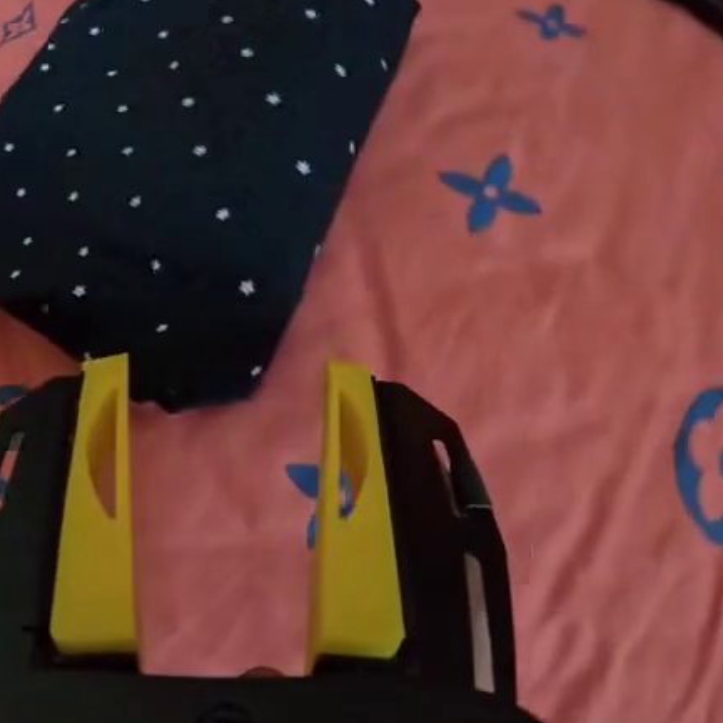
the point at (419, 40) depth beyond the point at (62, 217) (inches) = 2.6
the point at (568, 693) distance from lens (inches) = 7.0
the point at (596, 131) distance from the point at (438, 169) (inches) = 4.3
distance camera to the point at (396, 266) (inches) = 9.4
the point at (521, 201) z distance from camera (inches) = 9.7
